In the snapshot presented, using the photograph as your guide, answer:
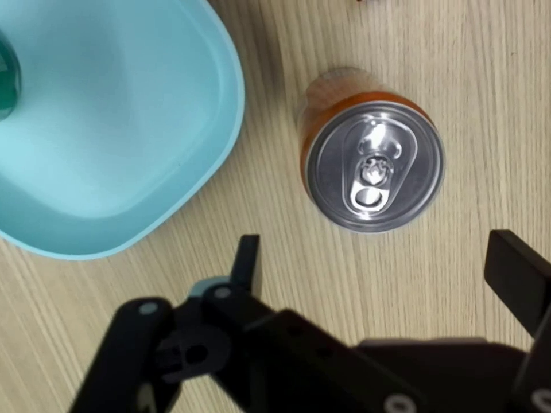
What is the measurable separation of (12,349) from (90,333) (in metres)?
0.06

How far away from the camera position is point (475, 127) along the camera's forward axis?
254mm

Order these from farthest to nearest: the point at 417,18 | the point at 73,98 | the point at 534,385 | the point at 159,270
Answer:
the point at 159,270 > the point at 73,98 > the point at 417,18 > the point at 534,385

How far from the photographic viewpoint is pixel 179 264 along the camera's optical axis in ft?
0.98

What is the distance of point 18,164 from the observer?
0.27m

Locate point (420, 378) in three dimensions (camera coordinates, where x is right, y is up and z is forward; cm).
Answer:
(2.9, -3.4, 8.2)

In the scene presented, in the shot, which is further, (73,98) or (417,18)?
(73,98)

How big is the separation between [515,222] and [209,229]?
20.9cm

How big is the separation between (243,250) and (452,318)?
23.4 centimetres

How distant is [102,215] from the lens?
283mm

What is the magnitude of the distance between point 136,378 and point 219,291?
35 millimetres

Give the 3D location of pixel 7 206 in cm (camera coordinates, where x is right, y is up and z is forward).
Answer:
(-16.5, 0.0, 26.8)

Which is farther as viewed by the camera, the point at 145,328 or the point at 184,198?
the point at 184,198

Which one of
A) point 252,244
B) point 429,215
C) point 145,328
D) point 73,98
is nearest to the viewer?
point 145,328

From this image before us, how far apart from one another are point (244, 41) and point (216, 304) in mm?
178

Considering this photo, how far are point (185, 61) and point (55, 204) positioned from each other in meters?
0.13

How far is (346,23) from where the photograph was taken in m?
0.23

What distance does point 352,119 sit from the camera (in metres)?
0.15

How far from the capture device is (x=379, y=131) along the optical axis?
15.3 centimetres

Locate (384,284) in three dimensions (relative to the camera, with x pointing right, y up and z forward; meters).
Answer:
(0.080, -0.057, 0.302)

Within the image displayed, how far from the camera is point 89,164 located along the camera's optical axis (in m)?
0.27

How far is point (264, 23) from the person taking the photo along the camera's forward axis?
0.24 meters

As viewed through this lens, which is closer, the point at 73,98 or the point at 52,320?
the point at 73,98
